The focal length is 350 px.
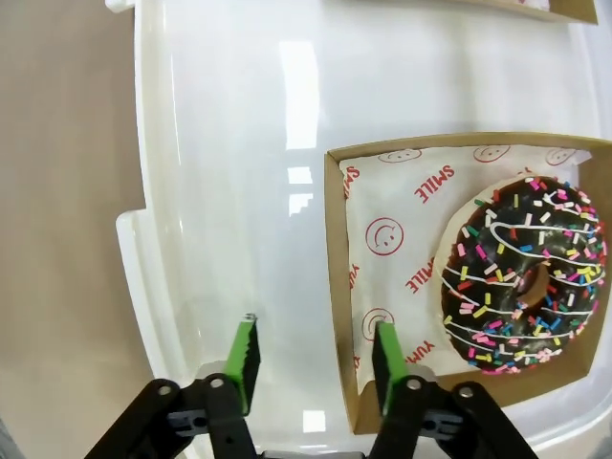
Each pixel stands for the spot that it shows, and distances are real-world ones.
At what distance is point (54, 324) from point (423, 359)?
0.770 ft

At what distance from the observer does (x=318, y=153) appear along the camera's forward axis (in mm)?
149

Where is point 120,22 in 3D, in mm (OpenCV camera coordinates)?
(-102, -117, 143)

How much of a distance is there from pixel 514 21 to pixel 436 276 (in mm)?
136

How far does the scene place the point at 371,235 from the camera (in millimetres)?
156

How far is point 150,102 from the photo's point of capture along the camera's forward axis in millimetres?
138

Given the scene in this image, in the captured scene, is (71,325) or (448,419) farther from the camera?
(71,325)

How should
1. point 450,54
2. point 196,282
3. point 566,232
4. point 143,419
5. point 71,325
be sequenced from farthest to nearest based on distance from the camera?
point 71,325 > point 196,282 > point 450,54 > point 566,232 > point 143,419

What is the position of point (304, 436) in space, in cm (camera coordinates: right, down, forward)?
(-0.2, 11.9, 18.4)

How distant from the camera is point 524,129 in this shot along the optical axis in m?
0.141

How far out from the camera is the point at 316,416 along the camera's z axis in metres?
0.180

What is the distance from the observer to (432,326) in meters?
0.164

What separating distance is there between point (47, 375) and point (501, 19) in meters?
0.377

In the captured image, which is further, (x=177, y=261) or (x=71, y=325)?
(x=71, y=325)

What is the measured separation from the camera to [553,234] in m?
0.115

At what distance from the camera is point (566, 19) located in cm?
11.3

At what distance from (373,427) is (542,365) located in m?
0.099

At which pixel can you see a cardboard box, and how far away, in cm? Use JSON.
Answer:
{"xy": [382, 230], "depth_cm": 15.5}
